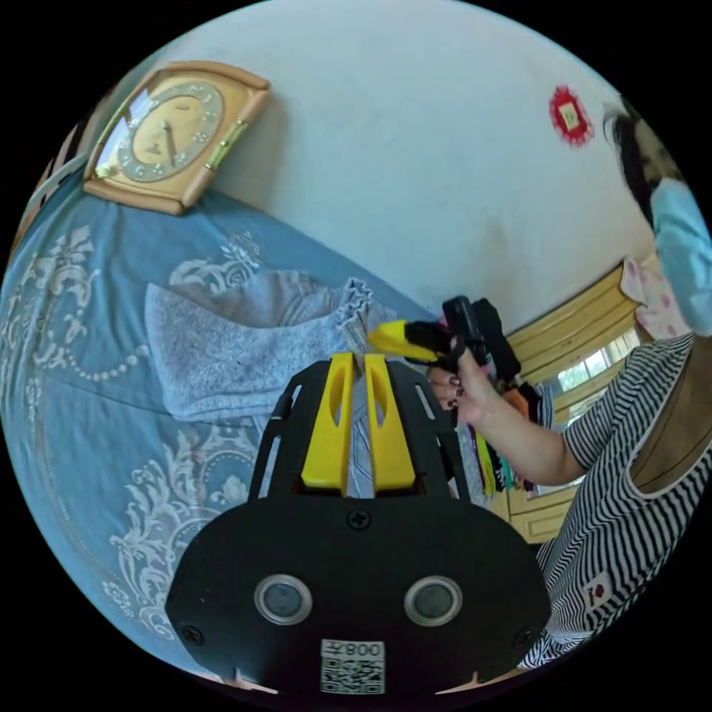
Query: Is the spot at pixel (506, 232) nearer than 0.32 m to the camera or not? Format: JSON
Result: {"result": false}
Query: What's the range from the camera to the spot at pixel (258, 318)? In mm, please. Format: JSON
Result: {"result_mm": 369}
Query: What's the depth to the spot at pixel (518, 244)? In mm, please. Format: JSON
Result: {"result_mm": 797}
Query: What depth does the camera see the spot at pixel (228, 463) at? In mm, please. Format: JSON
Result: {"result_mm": 252}
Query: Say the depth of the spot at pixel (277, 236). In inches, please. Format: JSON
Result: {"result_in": 21.1}
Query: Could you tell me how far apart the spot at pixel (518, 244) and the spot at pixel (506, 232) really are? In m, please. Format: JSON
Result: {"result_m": 0.140}
